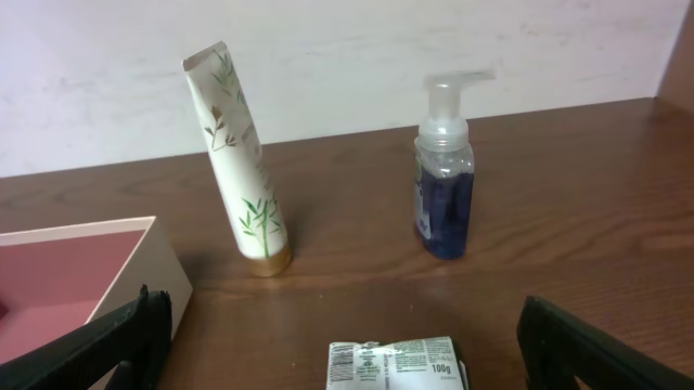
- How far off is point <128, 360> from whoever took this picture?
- 8.2 centimeters
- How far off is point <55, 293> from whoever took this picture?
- 33.5 centimeters
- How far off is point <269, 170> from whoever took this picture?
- 53.8 centimeters
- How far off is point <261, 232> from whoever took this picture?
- 32.1 centimeters
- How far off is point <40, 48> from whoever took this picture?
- 52.8 centimeters
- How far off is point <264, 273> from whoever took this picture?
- 34.7 centimeters
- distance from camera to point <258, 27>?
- 52.4 centimeters
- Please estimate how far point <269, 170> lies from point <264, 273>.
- 22.5 centimeters
